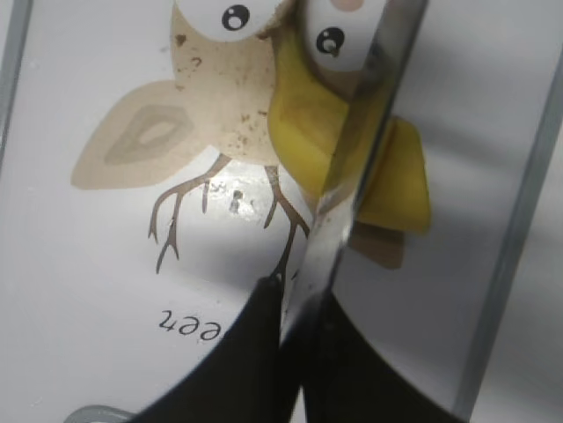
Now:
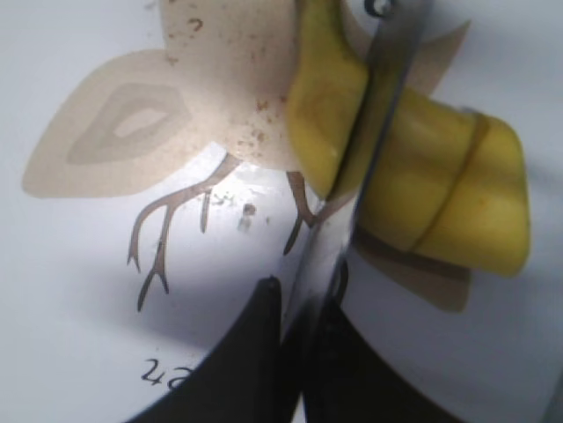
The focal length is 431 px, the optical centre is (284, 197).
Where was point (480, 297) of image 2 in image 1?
[421, 259]
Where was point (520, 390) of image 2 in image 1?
[458, 334]
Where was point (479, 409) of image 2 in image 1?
[427, 349]
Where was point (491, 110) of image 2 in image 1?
[420, 117]
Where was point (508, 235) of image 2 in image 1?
[420, 203]
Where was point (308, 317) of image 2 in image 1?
on the gripper
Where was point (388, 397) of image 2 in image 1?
on the gripper
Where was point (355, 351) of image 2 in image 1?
on the gripper
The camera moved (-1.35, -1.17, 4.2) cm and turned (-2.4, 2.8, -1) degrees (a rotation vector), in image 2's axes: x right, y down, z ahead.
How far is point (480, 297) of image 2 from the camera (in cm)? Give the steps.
Match in image 1: (421, 259)
Lens distortion: small
With the camera's turn undone = (421, 259) rotated by (2.4, -2.8, 1) degrees = (397, 242)
Disparity in x = 397 - 480 = -83 px
Pixels from centre = 397 - 284 = 113 px
Depth = (focal length * move right - pixels from centre * move ahead) / disparity = (431 * (-1.35) - 113 * 4.2) / (-83) = (-581.85 - 474.6) / (-83) = -1056.45 / (-83) = 12.7 cm
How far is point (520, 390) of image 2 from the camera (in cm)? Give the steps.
Match in image 1: (458, 334)
Lens distortion: small
With the camera's turn undone = (458, 334) rotated by (2.4, -2.8, 1) degrees = (430, 315)
Disparity in x = 430 - 520 = -90 px
Pixels from centre = 430 - 284 = 146 px
Depth = (focal length * move right - pixels from centre * move ahead) / disparity = (431 * (-1.35) - 146 * 4.2) / (-90) = (-581.85 - 613.2) / (-90) = -1195.05 / (-90) = 13.3 cm
